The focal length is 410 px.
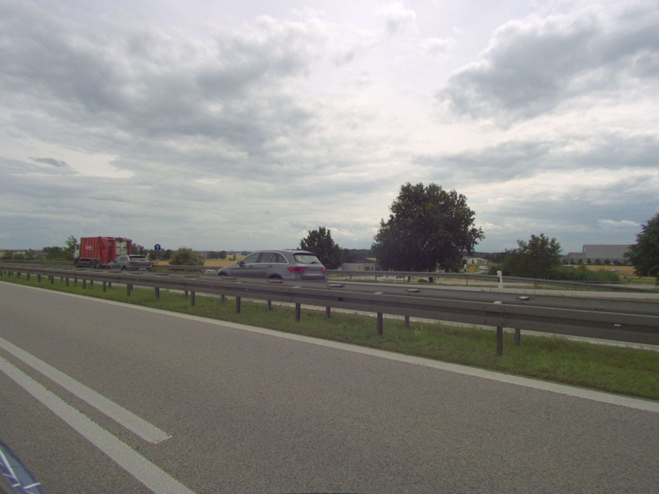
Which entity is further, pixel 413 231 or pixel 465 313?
pixel 413 231

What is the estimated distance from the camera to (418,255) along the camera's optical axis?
134ft

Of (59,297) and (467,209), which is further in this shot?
(467,209)

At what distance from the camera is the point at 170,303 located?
11.6m

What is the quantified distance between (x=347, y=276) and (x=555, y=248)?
63249 millimetres

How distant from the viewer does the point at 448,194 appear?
41.0m

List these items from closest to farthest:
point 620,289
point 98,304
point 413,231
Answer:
point 98,304, point 620,289, point 413,231

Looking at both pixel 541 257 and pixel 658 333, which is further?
pixel 541 257

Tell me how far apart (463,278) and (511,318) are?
21441 millimetres

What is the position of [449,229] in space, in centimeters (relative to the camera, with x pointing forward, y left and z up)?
(3971, -1161, 163)

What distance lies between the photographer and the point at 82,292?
15.3m

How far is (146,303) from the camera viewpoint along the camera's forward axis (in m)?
11.5

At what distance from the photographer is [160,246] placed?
45629 millimetres

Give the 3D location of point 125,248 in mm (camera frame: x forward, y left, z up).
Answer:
(41303, 20673, -77)

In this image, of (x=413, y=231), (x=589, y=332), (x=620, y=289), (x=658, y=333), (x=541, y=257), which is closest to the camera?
(x=658, y=333)

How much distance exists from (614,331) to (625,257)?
45656 mm

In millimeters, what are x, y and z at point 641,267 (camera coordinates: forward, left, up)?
(40022, -30109, -1949)

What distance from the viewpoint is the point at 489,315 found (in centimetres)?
548

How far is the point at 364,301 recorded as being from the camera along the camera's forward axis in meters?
6.81

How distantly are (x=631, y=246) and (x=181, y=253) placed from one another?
2588 inches

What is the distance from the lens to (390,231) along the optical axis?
4168 cm

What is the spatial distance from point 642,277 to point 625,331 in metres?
46.4

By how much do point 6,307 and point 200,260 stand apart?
65.3 meters
